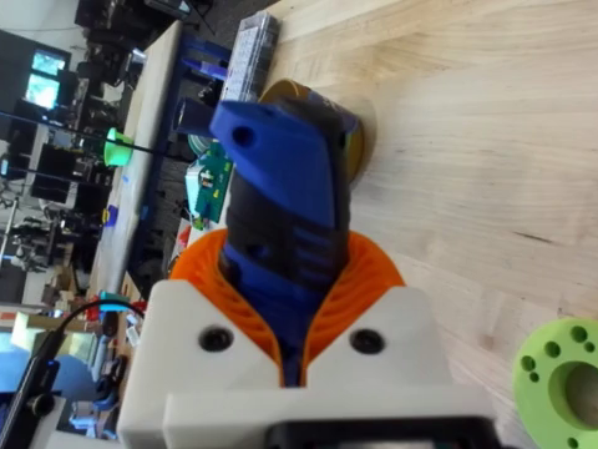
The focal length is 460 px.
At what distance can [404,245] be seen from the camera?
449 mm

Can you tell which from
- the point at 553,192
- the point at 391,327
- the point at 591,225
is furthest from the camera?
the point at 553,192

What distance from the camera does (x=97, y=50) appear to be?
377.3 cm

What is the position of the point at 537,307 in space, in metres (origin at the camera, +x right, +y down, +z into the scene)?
(0.166, 0.058, 0.328)

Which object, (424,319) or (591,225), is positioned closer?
(424,319)

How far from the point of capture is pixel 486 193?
1.246ft

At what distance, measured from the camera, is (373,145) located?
522 millimetres

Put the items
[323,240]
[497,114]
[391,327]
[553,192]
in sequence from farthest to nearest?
[497,114], [553,192], [323,240], [391,327]

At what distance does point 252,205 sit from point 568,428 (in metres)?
0.25

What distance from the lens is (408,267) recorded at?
0.44 metres

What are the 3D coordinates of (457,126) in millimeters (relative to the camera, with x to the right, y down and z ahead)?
(144, -89, 420)

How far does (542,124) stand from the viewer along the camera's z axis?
0.35 m

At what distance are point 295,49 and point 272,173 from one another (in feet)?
2.19

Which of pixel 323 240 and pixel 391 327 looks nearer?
pixel 391 327

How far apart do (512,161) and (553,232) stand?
6.8 cm

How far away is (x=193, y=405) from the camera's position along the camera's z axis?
9.6 cm

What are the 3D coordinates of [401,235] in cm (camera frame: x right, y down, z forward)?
(10.1, 1.0, 45.5)

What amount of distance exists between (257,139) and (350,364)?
6.8cm

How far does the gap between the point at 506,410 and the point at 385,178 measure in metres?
0.25

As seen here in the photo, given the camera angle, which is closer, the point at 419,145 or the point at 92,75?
the point at 419,145

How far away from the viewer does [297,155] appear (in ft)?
0.44

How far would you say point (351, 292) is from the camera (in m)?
0.14

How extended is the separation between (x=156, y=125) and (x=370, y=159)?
1.37m
